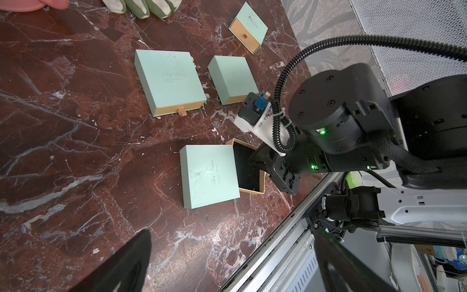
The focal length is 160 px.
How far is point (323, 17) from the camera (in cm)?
63.0
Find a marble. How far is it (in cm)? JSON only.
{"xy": [91, 178], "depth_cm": 21.5}
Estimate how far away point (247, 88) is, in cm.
37.4
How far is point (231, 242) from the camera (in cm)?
30.2
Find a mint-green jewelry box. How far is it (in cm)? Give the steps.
Position in the image: (210, 183)
Edge pixels: (181, 177), (236, 173)
Size in the image = sqrt((236 - 181)^2 + (177 - 173)^2) = 55 px
True size: about 9.5 cm
Distance = focal length * true size / size in the image = 160 * 9.5 / 55 = 27.6 cm
